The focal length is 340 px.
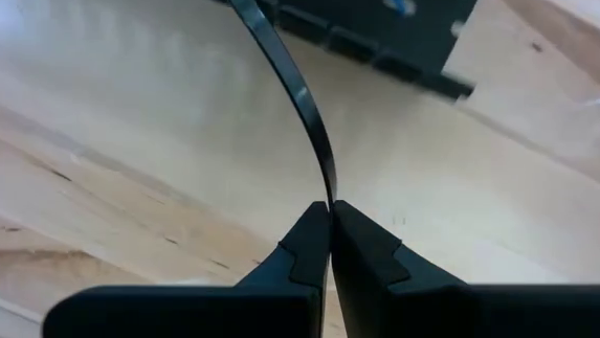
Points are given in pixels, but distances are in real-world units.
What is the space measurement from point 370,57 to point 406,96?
22mm

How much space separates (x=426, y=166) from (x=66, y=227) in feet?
0.558

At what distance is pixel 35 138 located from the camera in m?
0.153

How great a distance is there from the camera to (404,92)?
137mm

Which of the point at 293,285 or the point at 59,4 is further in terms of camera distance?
the point at 59,4

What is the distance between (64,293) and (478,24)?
0.749 feet

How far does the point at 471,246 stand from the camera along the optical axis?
154mm

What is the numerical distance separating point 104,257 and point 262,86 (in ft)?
0.378

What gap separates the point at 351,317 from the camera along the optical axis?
8.1cm

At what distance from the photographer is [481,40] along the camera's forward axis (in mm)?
129

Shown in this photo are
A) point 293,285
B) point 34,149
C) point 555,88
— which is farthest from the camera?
point 34,149

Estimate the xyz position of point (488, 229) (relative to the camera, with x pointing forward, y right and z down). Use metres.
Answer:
(0.151, 0.085, 0.027)

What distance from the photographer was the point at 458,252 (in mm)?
156

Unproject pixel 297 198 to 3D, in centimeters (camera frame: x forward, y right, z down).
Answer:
(15.3, -0.1, 1.3)

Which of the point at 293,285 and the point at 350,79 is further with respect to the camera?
the point at 350,79

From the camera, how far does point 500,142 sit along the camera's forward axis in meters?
0.140

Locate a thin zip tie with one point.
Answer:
[287,79]

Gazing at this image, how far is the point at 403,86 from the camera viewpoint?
136 mm
